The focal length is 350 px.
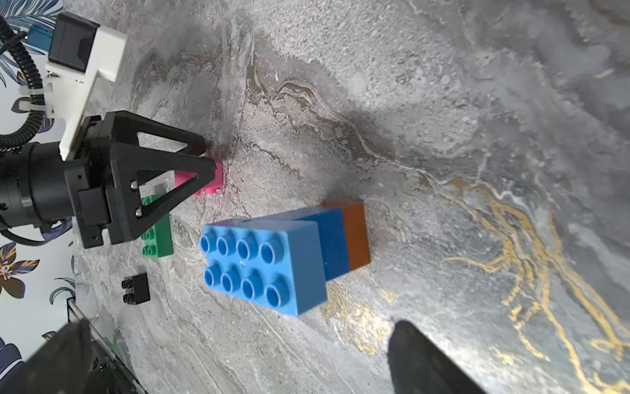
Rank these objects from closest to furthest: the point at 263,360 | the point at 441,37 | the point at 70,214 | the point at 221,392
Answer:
the point at 441,37
the point at 70,214
the point at 263,360
the point at 221,392

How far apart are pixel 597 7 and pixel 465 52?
0.043 m

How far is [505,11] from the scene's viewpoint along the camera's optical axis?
0.158 meters

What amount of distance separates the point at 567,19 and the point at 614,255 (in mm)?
81

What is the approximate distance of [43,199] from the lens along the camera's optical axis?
0.216 meters

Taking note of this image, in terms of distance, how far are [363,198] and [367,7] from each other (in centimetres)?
10.0

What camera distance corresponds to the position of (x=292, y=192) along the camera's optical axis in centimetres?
24.8

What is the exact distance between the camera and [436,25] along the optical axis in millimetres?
175

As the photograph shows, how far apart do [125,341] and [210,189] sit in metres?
0.331

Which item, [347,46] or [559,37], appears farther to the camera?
[347,46]

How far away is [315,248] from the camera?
157mm

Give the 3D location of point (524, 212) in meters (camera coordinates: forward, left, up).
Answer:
(0.167, -0.082, -0.004)

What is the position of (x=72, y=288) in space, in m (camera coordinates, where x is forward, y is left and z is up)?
(0.718, 0.538, -0.194)

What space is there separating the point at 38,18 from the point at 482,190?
2.902 ft

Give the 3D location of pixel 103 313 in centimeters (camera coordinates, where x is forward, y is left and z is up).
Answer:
(55.2, 35.3, -18.3)

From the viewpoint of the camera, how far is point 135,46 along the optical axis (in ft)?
1.285

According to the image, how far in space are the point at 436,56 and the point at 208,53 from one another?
202mm

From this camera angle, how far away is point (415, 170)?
7.57 inches

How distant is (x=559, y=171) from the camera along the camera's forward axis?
15.7 centimetres

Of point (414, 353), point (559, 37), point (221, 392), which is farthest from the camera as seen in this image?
point (221, 392)

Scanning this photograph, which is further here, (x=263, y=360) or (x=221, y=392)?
(x=221, y=392)

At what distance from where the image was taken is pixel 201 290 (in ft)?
1.119

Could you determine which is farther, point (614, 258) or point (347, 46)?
point (347, 46)
